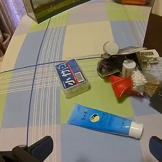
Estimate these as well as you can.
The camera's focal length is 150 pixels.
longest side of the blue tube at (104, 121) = 137 mm.
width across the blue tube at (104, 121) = 36 mm.
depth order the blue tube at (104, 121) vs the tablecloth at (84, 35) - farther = The tablecloth.
